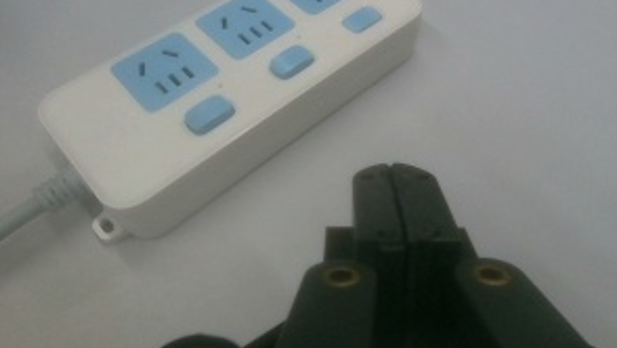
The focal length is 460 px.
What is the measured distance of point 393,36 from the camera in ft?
0.68

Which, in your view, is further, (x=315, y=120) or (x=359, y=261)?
(x=315, y=120)

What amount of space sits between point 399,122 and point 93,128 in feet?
0.43

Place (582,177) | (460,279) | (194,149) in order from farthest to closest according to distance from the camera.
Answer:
(582,177) > (194,149) > (460,279)

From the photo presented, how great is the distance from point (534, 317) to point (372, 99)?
0.567 ft

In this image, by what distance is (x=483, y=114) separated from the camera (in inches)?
8.51

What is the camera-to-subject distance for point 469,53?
0.24 meters

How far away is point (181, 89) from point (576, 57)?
20.2 centimetres

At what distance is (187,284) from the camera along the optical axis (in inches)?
7.13

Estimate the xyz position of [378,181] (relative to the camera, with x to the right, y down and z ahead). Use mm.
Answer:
(17, 2, 110)

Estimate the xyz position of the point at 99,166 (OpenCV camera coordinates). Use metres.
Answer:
(-0.076, -0.003, 0.174)

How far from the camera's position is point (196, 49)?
202mm

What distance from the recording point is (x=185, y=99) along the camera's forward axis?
188mm

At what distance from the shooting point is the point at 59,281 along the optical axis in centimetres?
18.4

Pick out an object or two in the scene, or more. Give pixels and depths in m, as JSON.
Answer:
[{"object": "switch", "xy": [208, 114], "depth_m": 0.181}]

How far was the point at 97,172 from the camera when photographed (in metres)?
0.17

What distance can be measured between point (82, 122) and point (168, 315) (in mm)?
81

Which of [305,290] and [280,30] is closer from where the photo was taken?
[305,290]
